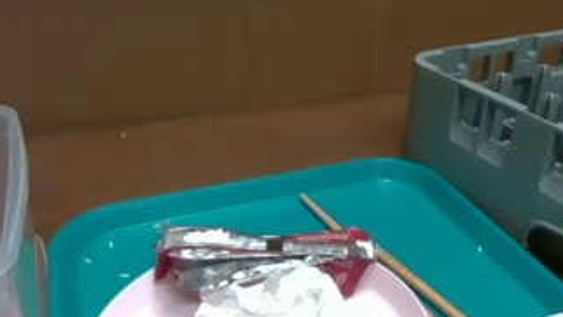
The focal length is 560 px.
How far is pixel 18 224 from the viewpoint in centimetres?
26.4

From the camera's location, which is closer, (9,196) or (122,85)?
(9,196)

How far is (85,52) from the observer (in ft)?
1.874

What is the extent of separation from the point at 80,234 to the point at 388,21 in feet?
1.324

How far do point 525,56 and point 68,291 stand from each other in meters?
0.455

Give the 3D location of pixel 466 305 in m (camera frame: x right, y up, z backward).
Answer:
(0.119, -0.094, -0.342)

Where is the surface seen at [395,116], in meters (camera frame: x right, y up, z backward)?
(0.128, 0.046, -0.622)

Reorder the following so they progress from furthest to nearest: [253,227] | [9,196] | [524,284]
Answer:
[253,227], [524,284], [9,196]

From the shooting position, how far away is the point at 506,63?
0.546 metres

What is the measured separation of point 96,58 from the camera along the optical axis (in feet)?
1.888

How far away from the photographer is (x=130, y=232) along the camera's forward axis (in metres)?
0.426

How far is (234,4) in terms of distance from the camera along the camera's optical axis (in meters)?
0.587

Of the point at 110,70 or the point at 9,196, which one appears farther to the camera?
the point at 110,70

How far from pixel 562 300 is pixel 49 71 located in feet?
1.602

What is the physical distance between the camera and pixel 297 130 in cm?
59.3

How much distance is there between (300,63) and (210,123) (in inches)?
4.65

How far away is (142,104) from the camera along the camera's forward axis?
0.606 metres

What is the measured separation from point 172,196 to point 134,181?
7.8 cm

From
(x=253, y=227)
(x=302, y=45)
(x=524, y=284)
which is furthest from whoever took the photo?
(x=302, y=45)

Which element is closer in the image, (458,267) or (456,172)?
(458,267)

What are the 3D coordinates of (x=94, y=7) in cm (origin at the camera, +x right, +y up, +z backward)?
(-16.6, 13.4, -55.6)

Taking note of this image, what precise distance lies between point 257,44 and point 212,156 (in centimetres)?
14.1

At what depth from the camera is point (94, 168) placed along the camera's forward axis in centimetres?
52.8
